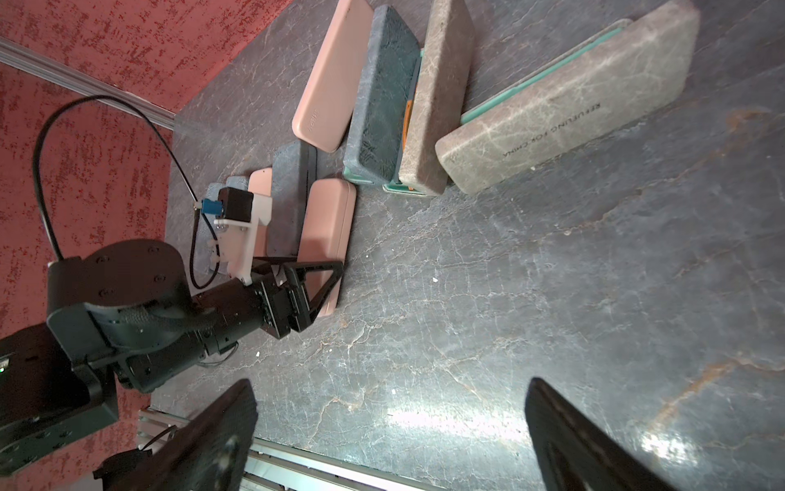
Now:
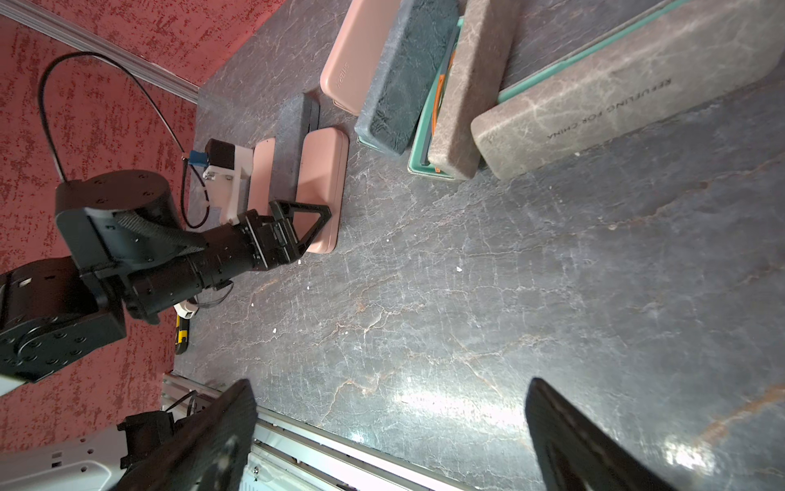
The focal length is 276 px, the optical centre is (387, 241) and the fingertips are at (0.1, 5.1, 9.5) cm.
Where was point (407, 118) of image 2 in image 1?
[391, 145]
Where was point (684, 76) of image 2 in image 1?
[610, 101]
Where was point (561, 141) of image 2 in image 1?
[516, 158]
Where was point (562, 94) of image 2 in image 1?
[510, 118]
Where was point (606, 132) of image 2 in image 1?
[553, 149]
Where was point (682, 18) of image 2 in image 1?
[601, 55]
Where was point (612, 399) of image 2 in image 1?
[578, 391]
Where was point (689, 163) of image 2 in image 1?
[626, 173]
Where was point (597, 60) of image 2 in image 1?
[537, 89]
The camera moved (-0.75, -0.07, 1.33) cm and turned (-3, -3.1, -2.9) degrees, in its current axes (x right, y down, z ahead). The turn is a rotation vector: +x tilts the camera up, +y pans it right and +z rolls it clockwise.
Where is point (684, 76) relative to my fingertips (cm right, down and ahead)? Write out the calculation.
Match in image 1: (610, 101)
Lens distortion: small
Without the rotation = (610, 101) rotated by (3, 3.1, 2.9) degrees = (651, 88)
Shift in x = 651 - 684 = -33 px
Pixels from centre = 651 - 387 = 264 px
Depth = (focal length · move right - pixels from centre · move ahead) / shift = (276 · (-0.75) - 264 · 1.33) / (-33) = (-207 - 351.12) / (-33) = -558.12 / (-33) = 16.9 cm
Right of the camera ≈ 18.3 cm
Down from the camera ≈ -9.4 cm
From the fingertips = (right, down, depth) - fingertips = (18.3, -9.4, 16.9) - (0.1, 5.1, 9.5) = (18.2, -14.5, 7.4) cm
Between the fingers? no
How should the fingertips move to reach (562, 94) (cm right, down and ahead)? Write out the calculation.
Match in image 1: (510, 118)
Lens distortion: small, but non-square pixels can throw off triangulation
Estimated depth ≈ 17.2 cm
Right of the camera ≈ 10.9 cm
Down from the camera ≈ -8.6 cm
From the fingertips = (right, down, depth) - fingertips = (10.9, -8.6, 17.2) - (0.1, 5.1, 9.5) = (10.8, -13.7, 7.7) cm
Between the fingers? no
